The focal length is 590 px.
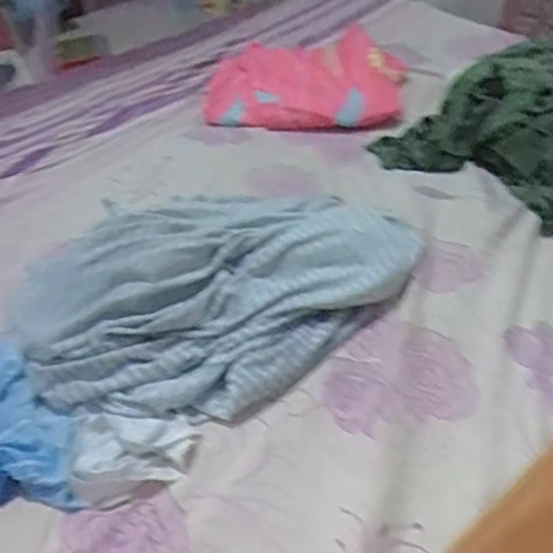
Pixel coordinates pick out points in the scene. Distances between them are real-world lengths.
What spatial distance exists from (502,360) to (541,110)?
0.488 meters

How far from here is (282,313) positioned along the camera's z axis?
77.9cm

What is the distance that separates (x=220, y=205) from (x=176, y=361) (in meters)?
0.270

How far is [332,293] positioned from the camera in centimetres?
80.1

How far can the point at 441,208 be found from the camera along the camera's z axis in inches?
39.60

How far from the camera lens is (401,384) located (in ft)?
2.382

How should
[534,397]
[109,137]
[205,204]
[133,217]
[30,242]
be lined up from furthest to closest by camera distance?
[109,137] → [30,242] → [205,204] → [133,217] → [534,397]

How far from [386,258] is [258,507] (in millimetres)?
396

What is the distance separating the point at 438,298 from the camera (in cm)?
83.1

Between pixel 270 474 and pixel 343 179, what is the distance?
65.1 cm

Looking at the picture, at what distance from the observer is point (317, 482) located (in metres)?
0.643

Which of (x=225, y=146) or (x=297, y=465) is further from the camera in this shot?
(x=225, y=146)

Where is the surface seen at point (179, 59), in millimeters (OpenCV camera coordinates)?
(-244, -546, 1491)

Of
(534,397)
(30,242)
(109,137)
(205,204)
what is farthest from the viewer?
(109,137)

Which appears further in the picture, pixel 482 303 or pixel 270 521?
pixel 482 303

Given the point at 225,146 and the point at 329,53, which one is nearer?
the point at 225,146

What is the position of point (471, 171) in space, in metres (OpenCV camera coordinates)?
(0.351, -0.189, 1.065)

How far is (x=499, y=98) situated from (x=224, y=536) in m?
0.850

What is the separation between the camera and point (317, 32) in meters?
1.531

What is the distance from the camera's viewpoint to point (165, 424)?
2.333ft

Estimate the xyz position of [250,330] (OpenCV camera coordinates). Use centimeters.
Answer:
(-3.4, 7.0, 76.7)

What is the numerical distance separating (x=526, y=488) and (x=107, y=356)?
493 millimetres

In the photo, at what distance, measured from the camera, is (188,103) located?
139.1 centimetres
